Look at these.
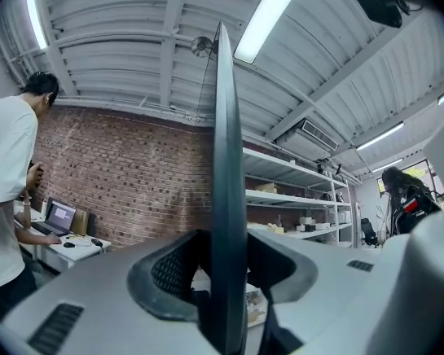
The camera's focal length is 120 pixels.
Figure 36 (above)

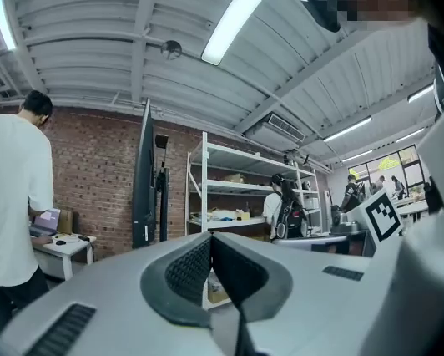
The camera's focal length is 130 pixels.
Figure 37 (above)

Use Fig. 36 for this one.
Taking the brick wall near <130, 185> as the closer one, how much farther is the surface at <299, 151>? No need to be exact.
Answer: Something like 3 ft.
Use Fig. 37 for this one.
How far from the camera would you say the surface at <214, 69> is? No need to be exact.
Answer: Looks like 4 ft.
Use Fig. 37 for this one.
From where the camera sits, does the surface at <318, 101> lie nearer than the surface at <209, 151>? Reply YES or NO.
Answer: NO
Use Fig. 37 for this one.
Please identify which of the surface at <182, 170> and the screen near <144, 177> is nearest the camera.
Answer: Should be the screen near <144, 177>.
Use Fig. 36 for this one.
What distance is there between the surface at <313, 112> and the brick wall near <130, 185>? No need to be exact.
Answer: I get 10 ft.
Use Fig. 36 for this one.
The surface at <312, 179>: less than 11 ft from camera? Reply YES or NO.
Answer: YES
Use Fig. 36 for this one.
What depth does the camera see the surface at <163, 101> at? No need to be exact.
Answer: Approximately 5 ft.
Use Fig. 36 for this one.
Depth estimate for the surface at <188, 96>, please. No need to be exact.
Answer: It's 5 ft away.
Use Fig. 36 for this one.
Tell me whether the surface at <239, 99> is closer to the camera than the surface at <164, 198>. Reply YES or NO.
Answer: NO
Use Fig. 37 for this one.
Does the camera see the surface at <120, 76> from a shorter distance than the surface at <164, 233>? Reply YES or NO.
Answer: NO
